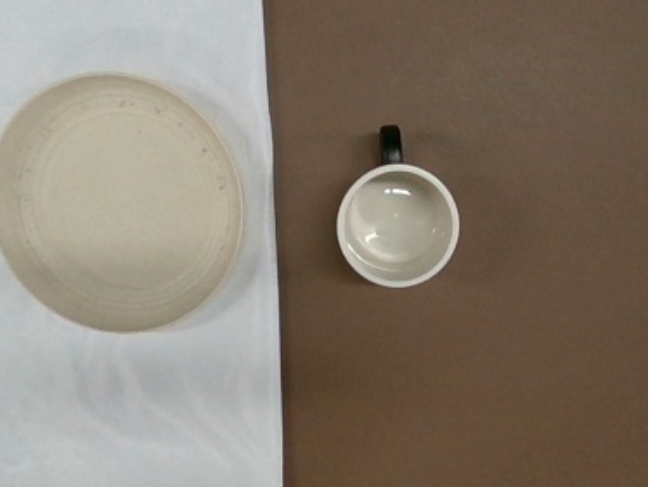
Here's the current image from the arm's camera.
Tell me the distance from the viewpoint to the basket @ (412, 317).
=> not in view
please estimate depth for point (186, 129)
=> 60.1 centimeters
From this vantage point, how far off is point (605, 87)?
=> 57.8 centimeters
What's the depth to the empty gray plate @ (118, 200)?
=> 61.5 centimeters
